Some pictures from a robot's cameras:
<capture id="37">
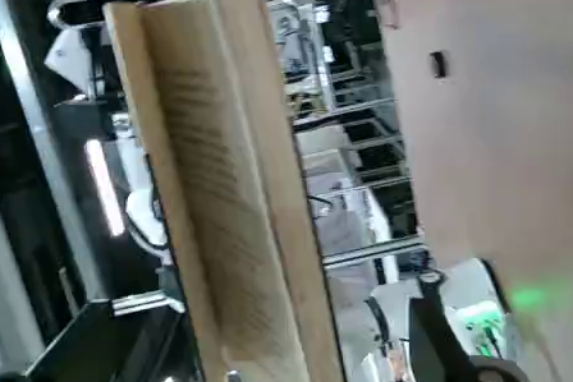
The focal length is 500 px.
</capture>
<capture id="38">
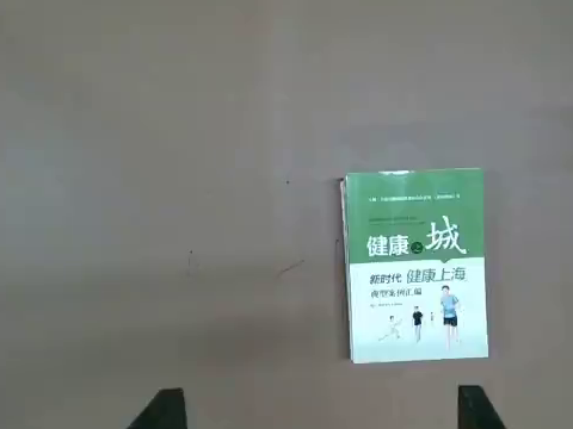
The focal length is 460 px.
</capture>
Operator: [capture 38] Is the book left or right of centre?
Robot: right
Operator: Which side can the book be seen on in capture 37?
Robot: left
